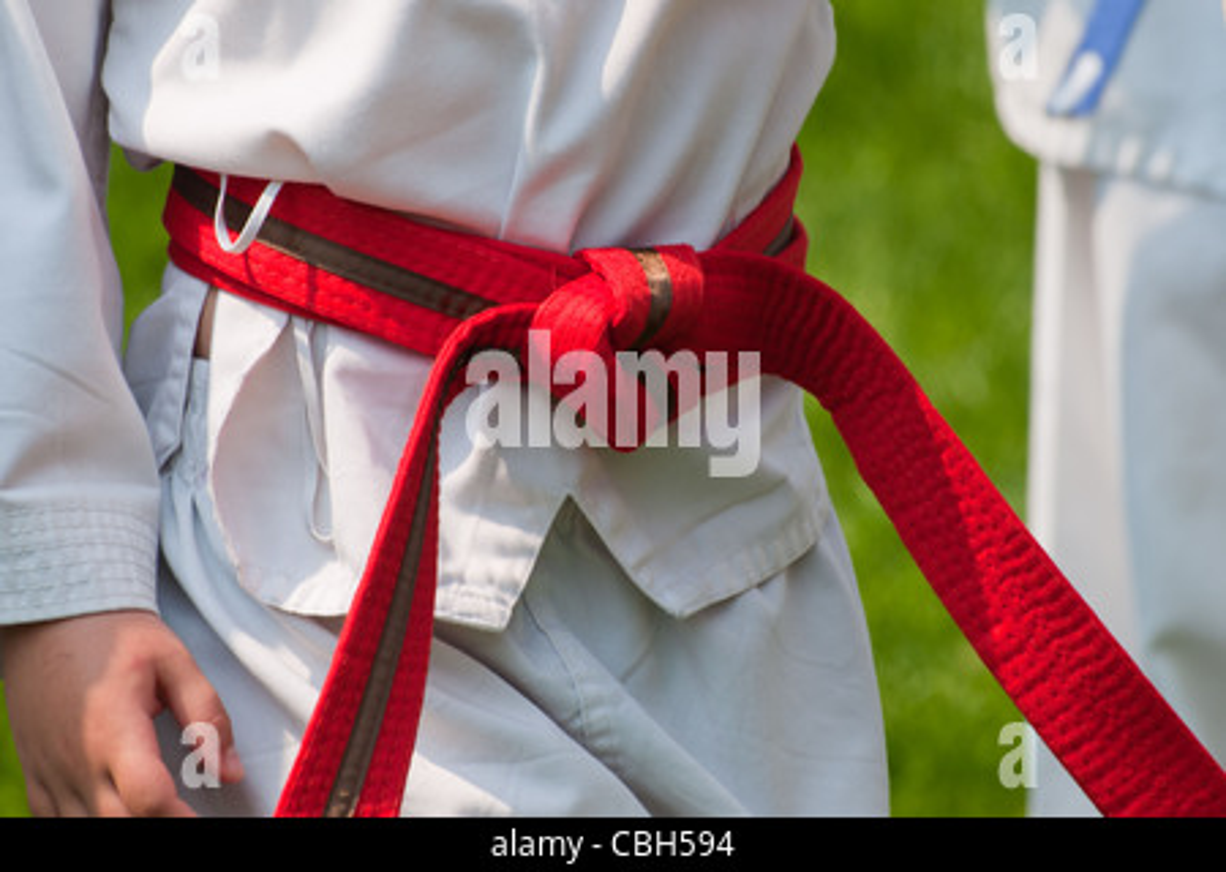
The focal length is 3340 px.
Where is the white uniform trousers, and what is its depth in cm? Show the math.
Location: (559, 685)
Opposite edges: (167, 619), (881, 723)
Size in pixels = √((881 - 167)² + (723 - 619)²) = 722 px
True size ≈ 30.0 cm
Depth = focal length · true size / size in pixels = 3340 · 30.0 / 722 = 138.8 cm
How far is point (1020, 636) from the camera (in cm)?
133.7
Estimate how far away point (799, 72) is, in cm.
142.9
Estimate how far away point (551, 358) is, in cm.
134.0
